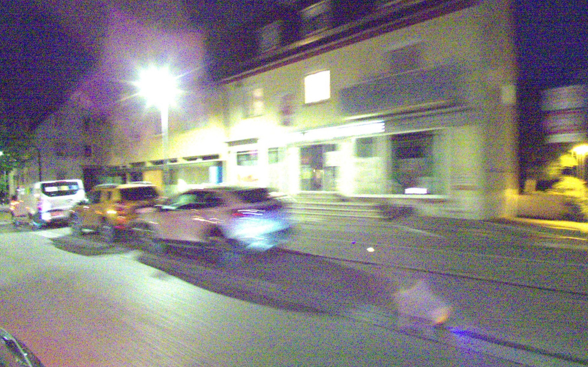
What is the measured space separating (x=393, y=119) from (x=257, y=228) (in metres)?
8.05

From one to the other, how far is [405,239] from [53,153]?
37707 mm

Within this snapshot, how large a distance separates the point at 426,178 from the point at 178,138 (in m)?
15.8

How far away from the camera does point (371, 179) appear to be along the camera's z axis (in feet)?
41.8

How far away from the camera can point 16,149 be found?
2019 centimetres

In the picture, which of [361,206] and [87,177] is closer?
[361,206]

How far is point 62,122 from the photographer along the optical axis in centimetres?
3413

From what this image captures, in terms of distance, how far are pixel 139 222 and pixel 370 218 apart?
23.0 feet

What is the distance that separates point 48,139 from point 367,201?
114ft

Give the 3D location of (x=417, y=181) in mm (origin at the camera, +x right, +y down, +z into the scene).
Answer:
(4437, -81, 12062)

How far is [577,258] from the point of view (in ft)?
17.9

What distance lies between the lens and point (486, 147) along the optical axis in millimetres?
11769

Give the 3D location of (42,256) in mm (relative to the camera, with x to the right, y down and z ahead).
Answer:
(-5774, 1629, 7454)

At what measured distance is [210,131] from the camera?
1919 centimetres

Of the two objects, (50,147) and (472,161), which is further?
(50,147)

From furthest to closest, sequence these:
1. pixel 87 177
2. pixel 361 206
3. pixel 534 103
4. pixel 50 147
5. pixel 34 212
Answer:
pixel 87 177
pixel 50 147
pixel 534 103
pixel 34 212
pixel 361 206

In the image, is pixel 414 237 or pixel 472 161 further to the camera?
pixel 472 161

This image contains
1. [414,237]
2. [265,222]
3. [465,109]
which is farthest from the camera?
[465,109]

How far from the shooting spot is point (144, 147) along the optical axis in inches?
960

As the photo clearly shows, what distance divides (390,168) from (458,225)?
3.61 metres

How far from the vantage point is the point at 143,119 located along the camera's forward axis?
79.7 feet

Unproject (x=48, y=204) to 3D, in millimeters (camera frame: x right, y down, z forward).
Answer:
(-9905, 819, 13128)

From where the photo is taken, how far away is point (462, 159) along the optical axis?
1093 cm
